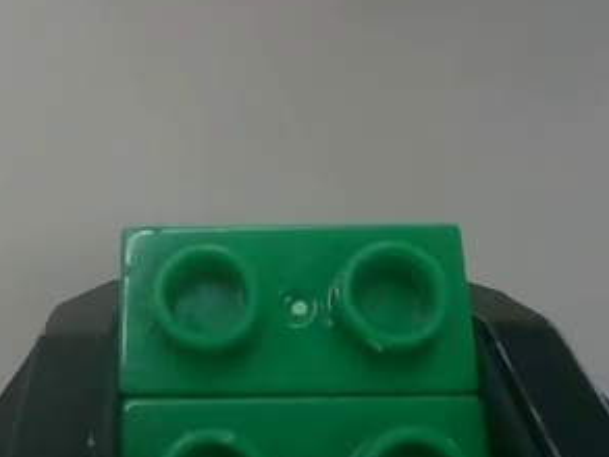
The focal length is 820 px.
1. Compute the depth of the point at [539, 428] in camera coordinates. In metres, please.
0.069
2. Kindly provide the distance between the point at [144, 246] and the point at [539, 428]. In metres, please.
0.038
3. depth from camera for the point at [298, 418]
In metres, please.
0.073
4. Give me the range from the camera to the point at [140, 368]. In metres, please.
0.073
